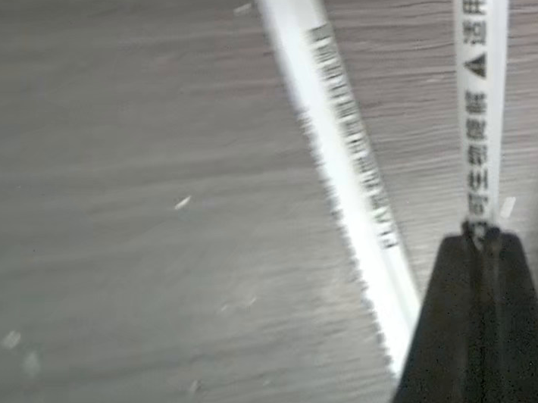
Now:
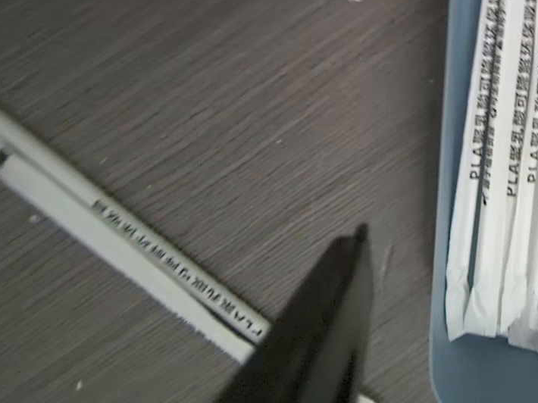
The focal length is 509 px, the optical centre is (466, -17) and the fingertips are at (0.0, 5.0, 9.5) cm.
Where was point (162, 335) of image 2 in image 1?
[295, 195]
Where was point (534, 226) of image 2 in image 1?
out of view
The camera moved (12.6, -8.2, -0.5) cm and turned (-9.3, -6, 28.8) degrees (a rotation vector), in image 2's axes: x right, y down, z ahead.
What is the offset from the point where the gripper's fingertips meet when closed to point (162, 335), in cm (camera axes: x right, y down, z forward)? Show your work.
Match in image 1: (295, 195)
Lens distortion: small
Corrected for the turn = (295, 195) rotated by (9.3, 6, -28.8) degrees = (452, 142)
Shift in x = 452 - 162 = 290 px
Pixels from centre = 452 - 466 = -14 px
Depth = (focal length * move right - pixels from centre * move ahead) / shift = (509 * 12.6 - (-14) * (-0.5)) / 290 = (6413.4 - 7) / 290 = 6406.4 / 290 = 22.1 cm
Right of the camera ≈ -13.2 cm
Down from the camera ≈ 14.4 cm
Offset = (right, down, depth) - fingertips = (-13.2, 14.4, 22.1) - (0.0, 5.0, 9.5) = (-13.2, 9.4, 12.6) cm
Would closing now pinch that exact spot? no
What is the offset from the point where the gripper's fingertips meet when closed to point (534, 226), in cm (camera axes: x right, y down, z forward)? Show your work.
Match in image 1: out of view, so can't triangulate
Estimated depth ≈ 22.9 cm
Right of the camera ≈ 3.1 cm
Down from the camera ≈ 10.3 cm
Offset = (right, down, depth) - fingertips = (3.1, 10.3, 22.9) - (0.0, 5.0, 9.5) = (3.1, 5.3, 13.4) cm
Would closing now pinch that exact spot? no
